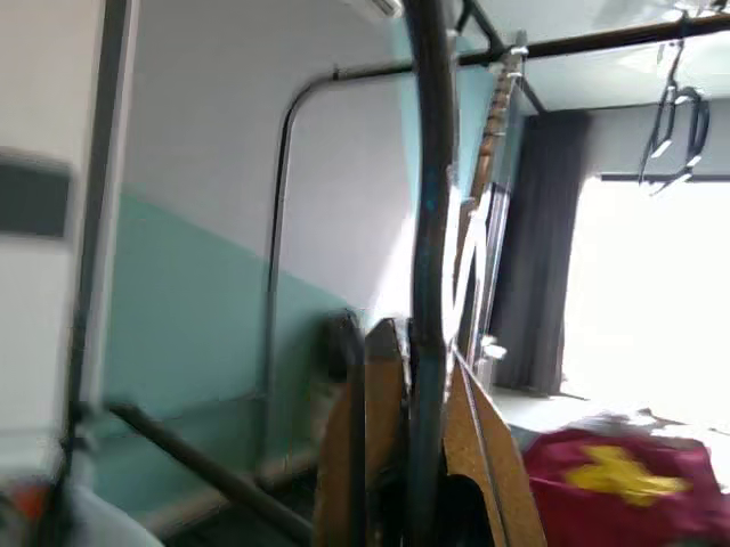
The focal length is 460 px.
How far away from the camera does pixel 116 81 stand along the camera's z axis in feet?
2.708

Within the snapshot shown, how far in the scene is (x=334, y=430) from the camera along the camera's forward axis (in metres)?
0.077

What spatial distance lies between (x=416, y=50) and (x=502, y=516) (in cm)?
6.5

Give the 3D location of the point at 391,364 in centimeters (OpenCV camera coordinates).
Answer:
(0.4, 1.6, 8.0)

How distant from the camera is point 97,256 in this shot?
30.44 inches

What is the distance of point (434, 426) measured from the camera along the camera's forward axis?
0.220 feet

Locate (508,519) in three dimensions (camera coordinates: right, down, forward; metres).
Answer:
(0.020, 0.035, 0.066)

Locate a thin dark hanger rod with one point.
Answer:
[428,229]

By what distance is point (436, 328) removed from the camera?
65 millimetres

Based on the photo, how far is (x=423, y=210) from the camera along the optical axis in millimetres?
61

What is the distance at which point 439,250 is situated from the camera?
61 millimetres

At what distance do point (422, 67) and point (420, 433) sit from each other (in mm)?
50

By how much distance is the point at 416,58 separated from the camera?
62 mm

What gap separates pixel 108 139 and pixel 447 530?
0.959 metres
